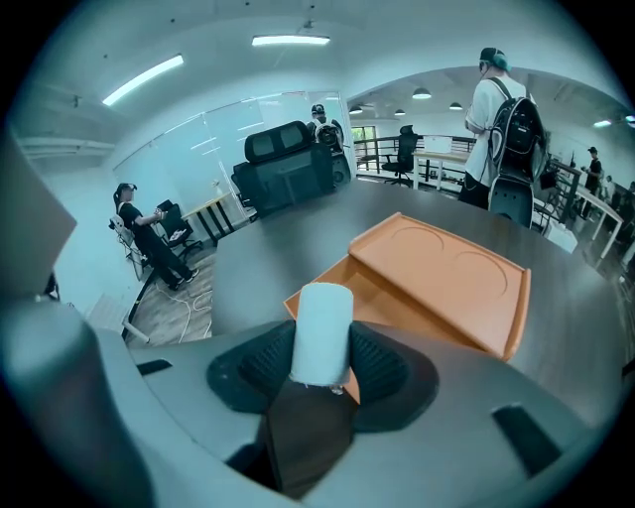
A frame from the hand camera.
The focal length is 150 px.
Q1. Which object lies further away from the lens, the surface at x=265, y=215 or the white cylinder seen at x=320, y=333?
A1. the surface at x=265, y=215

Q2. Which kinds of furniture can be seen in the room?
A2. Tables and office chairs

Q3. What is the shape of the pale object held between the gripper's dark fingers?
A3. Cylinder

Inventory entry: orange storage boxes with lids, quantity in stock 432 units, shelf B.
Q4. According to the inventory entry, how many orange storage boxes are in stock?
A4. There are 432 units in stock.

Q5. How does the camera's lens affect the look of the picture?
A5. It gives a curved, fisheye view with dark corners.

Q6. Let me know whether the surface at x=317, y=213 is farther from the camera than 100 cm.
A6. nope

